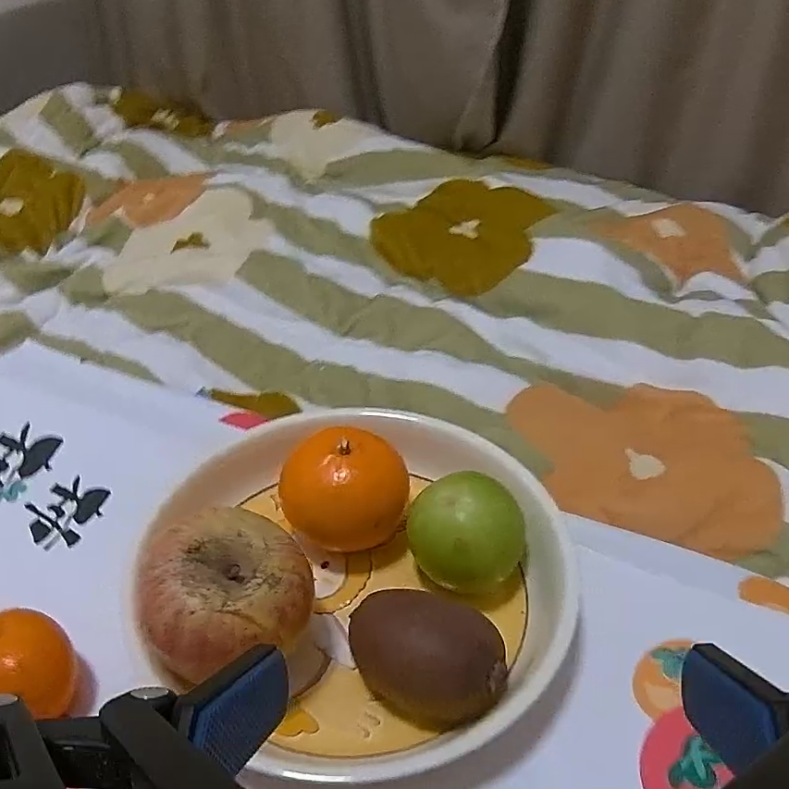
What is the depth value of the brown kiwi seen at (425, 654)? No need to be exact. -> 256 millimetres
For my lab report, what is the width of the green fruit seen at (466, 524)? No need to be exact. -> 51 millimetres
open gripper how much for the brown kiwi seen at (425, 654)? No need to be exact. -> 66 millimetres
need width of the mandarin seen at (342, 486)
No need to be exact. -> 60 millimetres
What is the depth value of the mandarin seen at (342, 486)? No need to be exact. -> 302 millimetres
